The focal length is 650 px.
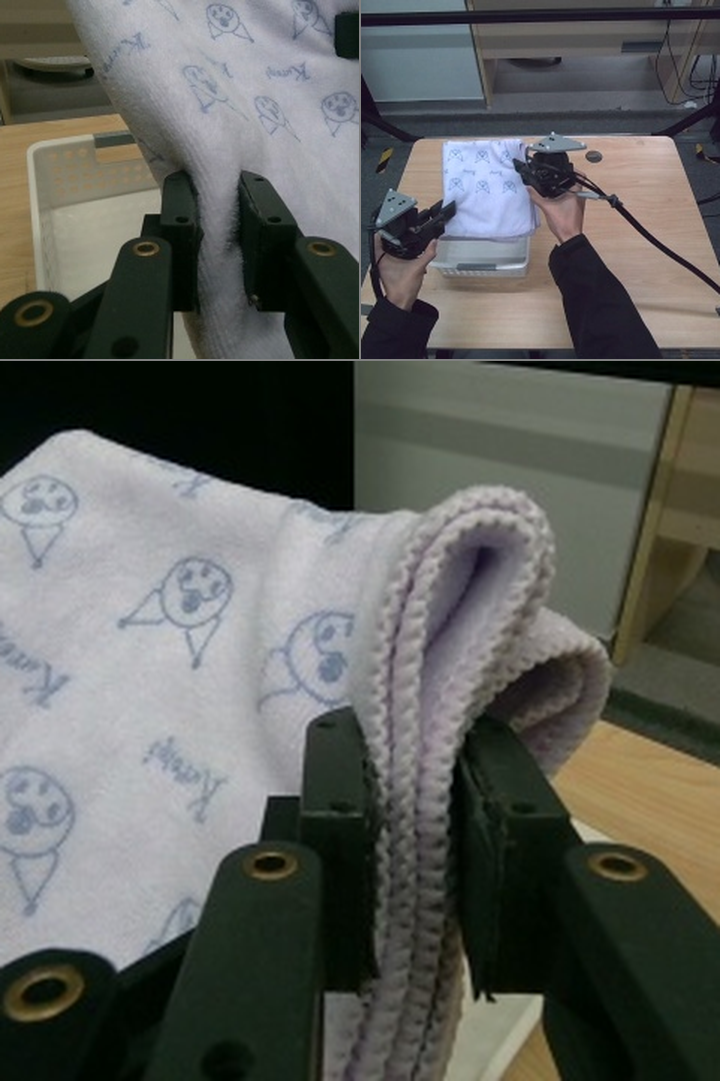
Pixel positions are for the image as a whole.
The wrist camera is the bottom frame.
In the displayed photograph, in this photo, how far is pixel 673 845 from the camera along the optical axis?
0.381m

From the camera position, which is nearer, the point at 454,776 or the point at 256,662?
the point at 454,776

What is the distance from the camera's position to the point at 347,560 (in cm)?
13.4

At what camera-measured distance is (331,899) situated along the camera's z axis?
0.249 feet

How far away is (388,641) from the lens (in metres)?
0.089

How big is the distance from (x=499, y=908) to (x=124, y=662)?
0.098 metres

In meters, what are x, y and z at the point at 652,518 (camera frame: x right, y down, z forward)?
(0.565, -0.392, 1.266)

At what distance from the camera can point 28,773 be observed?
126 mm

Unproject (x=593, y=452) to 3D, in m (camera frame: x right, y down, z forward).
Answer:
(0.441, -0.510, 1.240)

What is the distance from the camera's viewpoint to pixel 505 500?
0.291 ft

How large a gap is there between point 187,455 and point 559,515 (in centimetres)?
74.3

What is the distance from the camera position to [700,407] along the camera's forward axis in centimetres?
112.6

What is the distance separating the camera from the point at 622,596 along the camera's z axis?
54.33 inches

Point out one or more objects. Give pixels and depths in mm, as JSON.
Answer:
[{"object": "towel", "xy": [10, 752], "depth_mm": 129}]

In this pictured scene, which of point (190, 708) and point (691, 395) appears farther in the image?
point (691, 395)

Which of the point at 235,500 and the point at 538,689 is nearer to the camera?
the point at 538,689

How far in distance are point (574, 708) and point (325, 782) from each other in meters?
0.061

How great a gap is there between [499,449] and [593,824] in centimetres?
111.4
